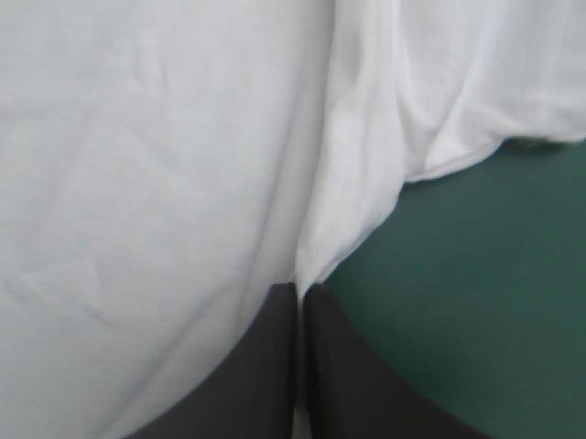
From the viewpoint of this photo, the spot at pixel 478,332 is 15 cm away.
The distance from the camera to the spot at pixel 351,57 comes out to 15 cm.
From the viewpoint of this photo, the spot at pixel 499,189 is 15 cm away.
The spot at pixel 441,277 lies at roughly 15 cm from the camera.
As far as I can tell, the spot at pixel 456,189 is 15 cm from the camera.
